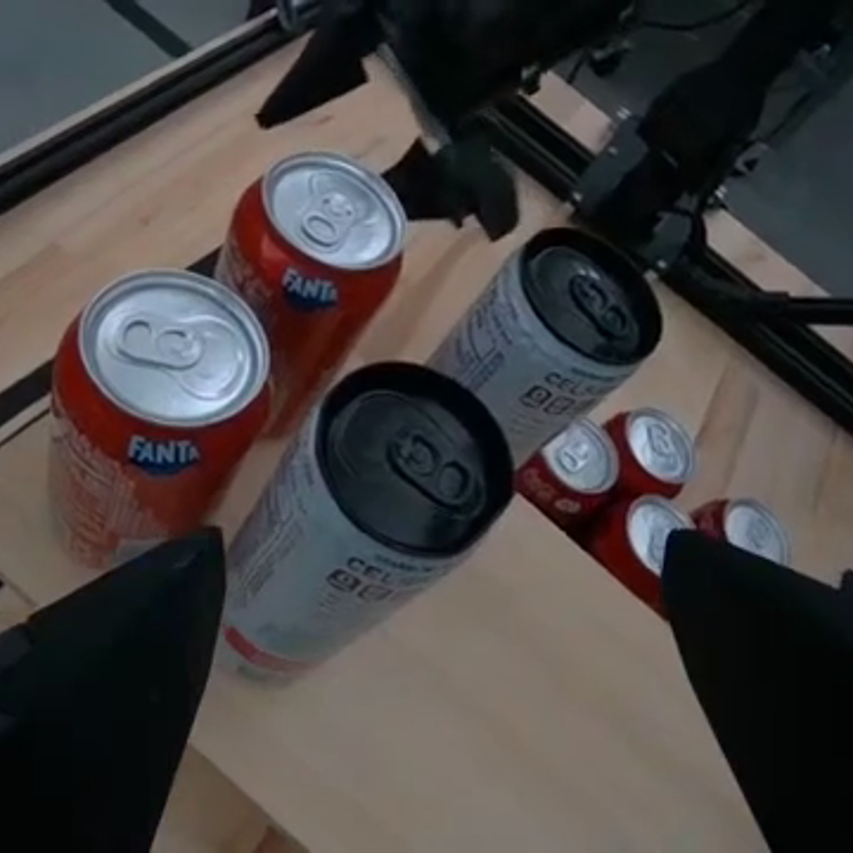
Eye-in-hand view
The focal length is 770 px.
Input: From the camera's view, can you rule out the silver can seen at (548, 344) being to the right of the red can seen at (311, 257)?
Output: No.
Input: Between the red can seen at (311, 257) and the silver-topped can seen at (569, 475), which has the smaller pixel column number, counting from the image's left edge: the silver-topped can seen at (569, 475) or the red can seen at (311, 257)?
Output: The red can.
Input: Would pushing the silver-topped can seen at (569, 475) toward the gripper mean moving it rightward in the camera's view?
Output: No.
